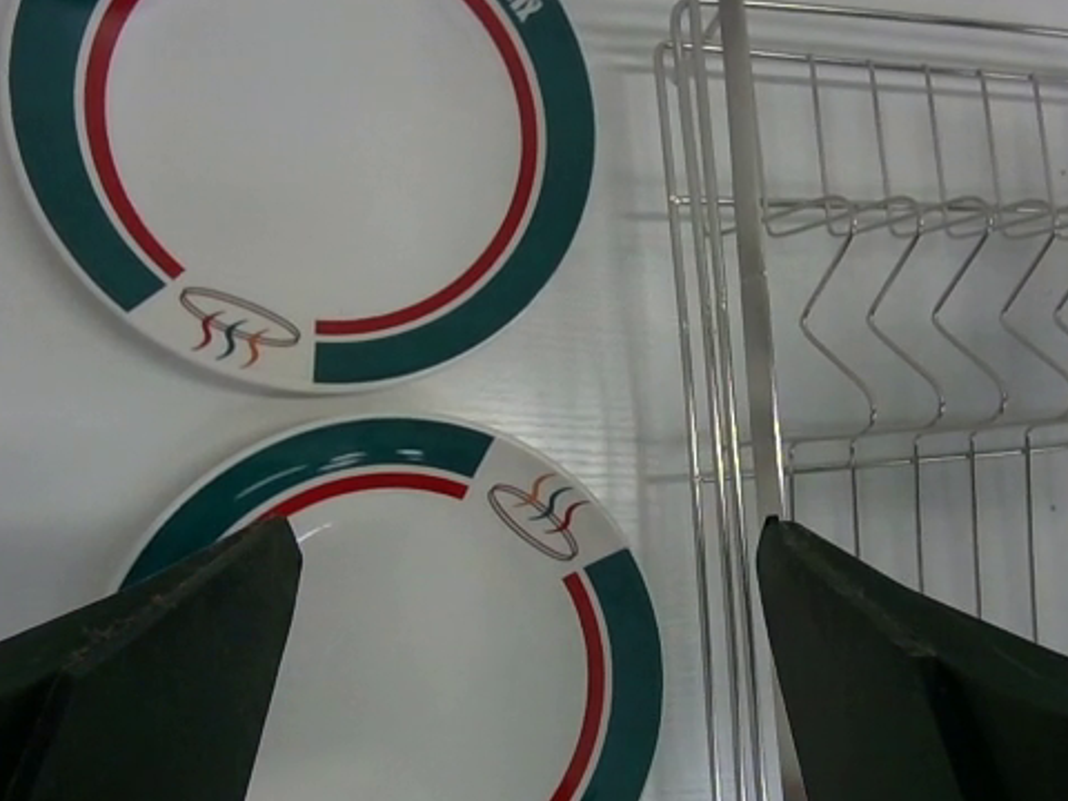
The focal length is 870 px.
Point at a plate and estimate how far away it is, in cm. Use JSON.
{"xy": [299, 121], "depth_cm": 31.5}
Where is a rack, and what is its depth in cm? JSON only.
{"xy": [971, 359], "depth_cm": 39.8}
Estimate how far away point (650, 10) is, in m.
0.364
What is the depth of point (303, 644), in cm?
30.7
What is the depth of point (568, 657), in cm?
33.3
